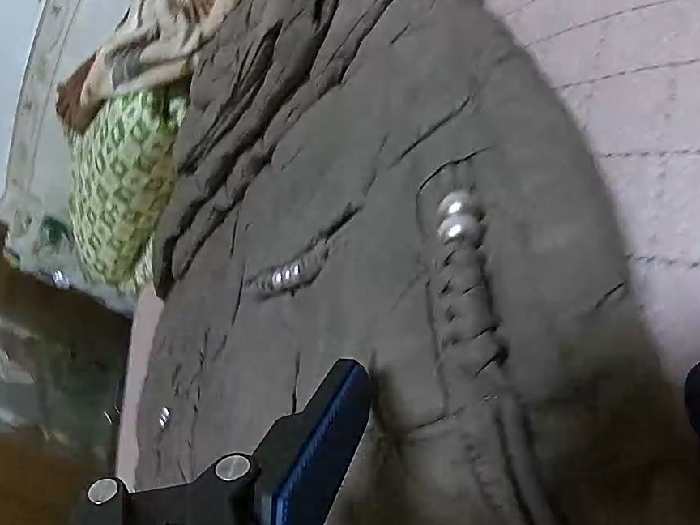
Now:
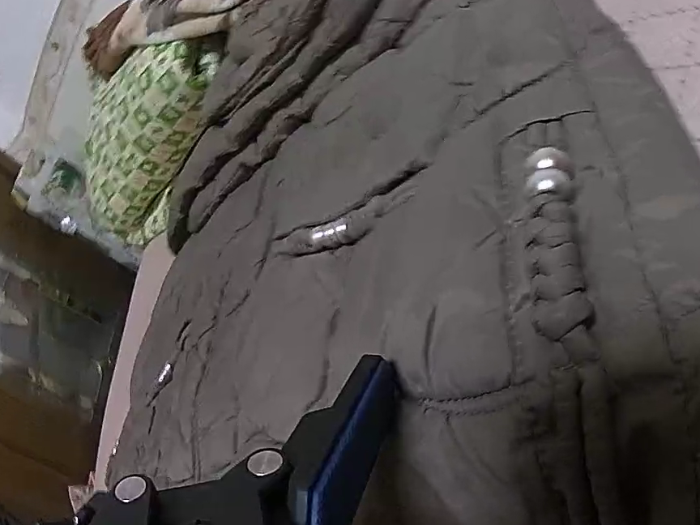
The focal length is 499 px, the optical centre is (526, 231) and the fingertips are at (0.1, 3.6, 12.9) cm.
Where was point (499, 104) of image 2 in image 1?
[417, 145]
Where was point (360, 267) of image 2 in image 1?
[314, 308]
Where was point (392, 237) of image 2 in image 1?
[338, 279]
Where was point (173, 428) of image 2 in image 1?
[176, 470]
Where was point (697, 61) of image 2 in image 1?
[603, 75]
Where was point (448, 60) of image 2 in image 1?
[377, 99]
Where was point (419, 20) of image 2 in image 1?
[357, 55]
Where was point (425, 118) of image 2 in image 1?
[359, 160]
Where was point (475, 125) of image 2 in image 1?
[399, 166]
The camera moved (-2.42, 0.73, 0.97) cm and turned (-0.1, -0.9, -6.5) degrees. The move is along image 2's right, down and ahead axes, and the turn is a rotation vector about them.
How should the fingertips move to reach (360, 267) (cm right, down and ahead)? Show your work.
In image 1: (314, 308)
Lens distortion: too large to triangulate
Depth by eye ≈ 17.8 cm
Right of the camera ≈ -6.2 cm
Down from the camera ≈ 1.3 cm
From the fingertips = (right, down, depth) - fingertips = (-6.2, 1.3, 17.8) - (0.1, 3.6, 12.9) = (-6.3, -2.3, 4.9) cm
Between the fingers? no
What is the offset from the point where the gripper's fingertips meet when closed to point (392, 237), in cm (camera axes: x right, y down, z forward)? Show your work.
In image 1: (338, 279)
Lens distortion: too large to triangulate
Depth by eye ≈ 16.8 cm
Right of the camera = (x - centre x) * depth / focal length = (392 - 526) * 16.8 / 499 = -4.5 cm
Down from the camera = (y - centre y) * depth / focal length = (237 - 231) * 16.8 / 499 = 0.2 cm
From the fingertips = (right, down, depth) - fingertips = (-4.5, 0.2, 16.8) - (0.1, 3.6, 12.9) = (-4.6, -3.4, 3.9) cm
Between the fingers? no
